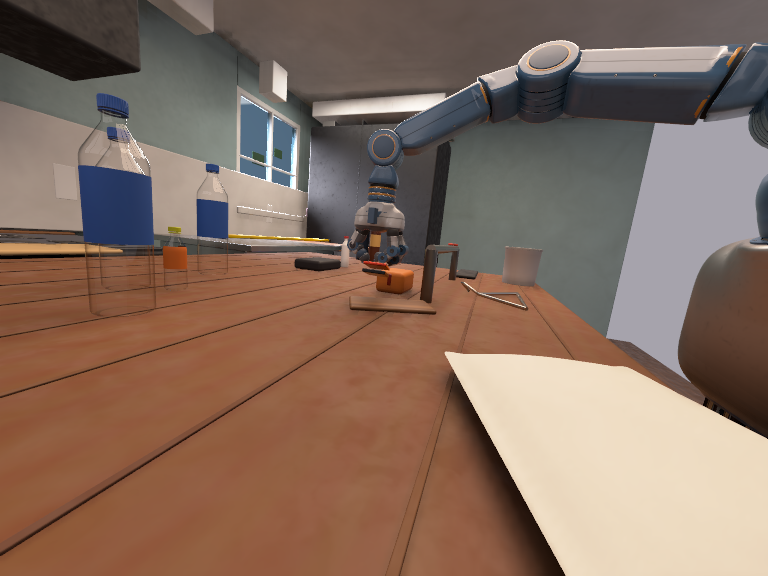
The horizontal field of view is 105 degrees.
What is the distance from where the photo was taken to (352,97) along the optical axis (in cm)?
354.9

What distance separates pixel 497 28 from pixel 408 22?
26.56 inches

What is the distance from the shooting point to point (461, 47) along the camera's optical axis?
8.099 ft

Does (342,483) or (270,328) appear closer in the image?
(342,483)

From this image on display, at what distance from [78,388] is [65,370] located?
0.047m

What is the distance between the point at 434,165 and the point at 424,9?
4.332 ft

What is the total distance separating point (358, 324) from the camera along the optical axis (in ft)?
1.624

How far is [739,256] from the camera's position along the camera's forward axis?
17.08 inches

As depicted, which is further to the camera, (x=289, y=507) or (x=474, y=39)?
(x=474, y=39)

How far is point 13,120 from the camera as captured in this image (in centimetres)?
154.8

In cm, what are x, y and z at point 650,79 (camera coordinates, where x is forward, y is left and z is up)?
(42.0, -38.1, 29.8)

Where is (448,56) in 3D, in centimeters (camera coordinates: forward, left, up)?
(260.3, -57.2, 205.4)

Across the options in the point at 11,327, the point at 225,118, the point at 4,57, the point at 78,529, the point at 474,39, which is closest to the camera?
the point at 78,529

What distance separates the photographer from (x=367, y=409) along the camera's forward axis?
0.254 meters

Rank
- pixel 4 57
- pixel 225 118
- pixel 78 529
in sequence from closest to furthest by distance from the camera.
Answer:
pixel 78 529
pixel 4 57
pixel 225 118

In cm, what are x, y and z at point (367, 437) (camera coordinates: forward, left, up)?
(21.9, 1.2, -11.2)

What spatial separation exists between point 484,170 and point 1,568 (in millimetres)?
4441

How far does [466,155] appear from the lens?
13.095 feet

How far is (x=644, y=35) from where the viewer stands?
2152 millimetres

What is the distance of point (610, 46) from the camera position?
2296 mm

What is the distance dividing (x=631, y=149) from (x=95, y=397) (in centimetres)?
472.9

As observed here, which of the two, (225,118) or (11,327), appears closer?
(11,327)
